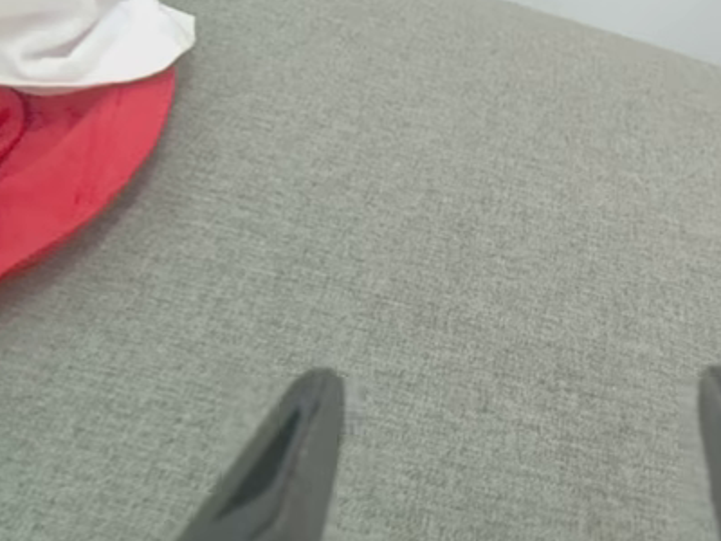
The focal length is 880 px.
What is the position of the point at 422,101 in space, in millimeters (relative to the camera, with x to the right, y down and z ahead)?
(23, -57, 306)

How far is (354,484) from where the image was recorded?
0.606 feet

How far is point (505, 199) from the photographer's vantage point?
266 mm

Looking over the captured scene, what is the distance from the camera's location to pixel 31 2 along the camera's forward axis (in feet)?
0.827

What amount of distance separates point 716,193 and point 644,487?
0.139 meters

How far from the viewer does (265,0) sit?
13.99 inches

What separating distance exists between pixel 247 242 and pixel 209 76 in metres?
0.085

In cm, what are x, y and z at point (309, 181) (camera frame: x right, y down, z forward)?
(-1.3, -2.5, 25.9)

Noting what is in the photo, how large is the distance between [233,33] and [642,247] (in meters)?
0.164

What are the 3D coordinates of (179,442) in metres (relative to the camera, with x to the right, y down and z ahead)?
(-0.037, 0.036, 0.188)

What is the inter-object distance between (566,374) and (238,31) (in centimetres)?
18.4

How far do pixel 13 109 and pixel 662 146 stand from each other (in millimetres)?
209

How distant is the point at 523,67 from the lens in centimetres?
35.0

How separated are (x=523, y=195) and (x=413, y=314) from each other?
69 mm

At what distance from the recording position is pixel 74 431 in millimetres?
188

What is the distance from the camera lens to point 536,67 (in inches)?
13.90

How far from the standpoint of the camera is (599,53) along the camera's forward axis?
386mm

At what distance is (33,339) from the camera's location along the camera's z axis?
204 millimetres
